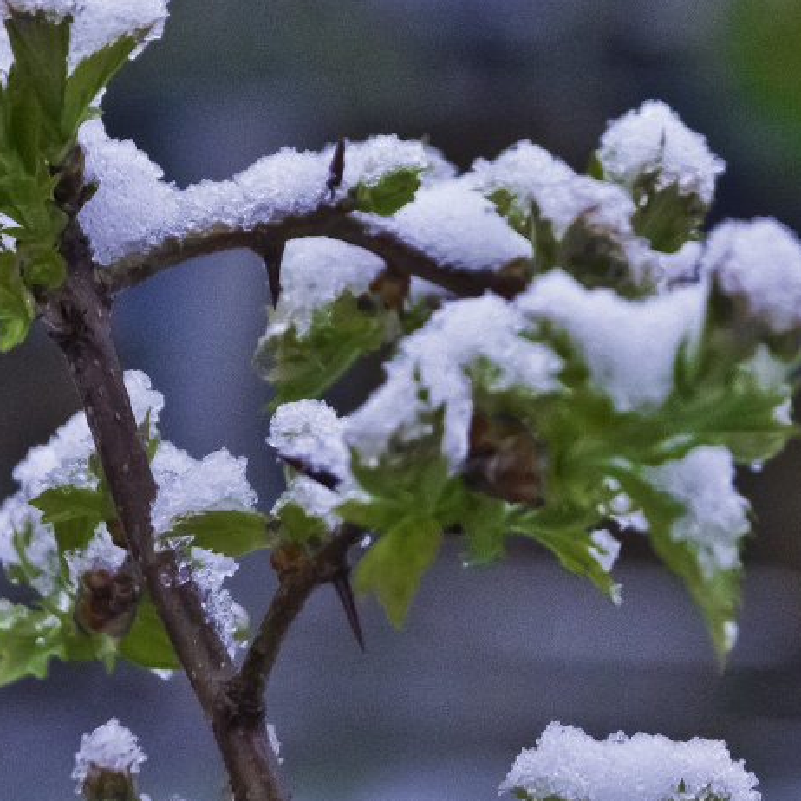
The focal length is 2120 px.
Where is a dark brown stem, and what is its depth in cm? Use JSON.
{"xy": [172, 579], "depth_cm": 20.6}
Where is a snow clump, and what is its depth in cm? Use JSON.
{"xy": [638, 784], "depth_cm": 22.4}
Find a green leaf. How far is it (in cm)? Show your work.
Position in the image: (323, 347)
Endpoints: (269, 380), (387, 311)
Span in pixels = √((387 - 269)² + (380 - 311)²) = 137 px
True span ≈ 1.3 cm
Depth = focal length · true span / span in pixels = 2120 · 1.3 / 137 = 20.1 cm
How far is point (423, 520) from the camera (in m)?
0.18
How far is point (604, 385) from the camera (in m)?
0.17
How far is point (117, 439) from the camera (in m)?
0.20
